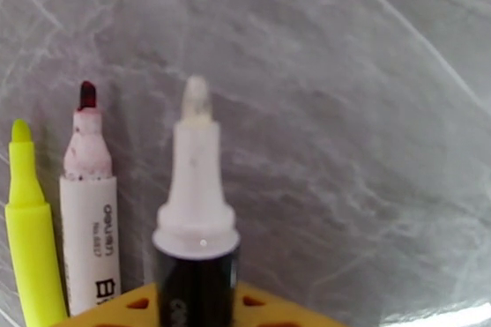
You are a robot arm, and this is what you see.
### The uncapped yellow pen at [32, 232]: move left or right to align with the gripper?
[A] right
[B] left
[A] right

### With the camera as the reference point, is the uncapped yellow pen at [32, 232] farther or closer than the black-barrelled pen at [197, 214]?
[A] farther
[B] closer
[A] farther

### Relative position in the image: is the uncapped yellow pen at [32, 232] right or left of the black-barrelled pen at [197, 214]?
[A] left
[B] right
[A] left

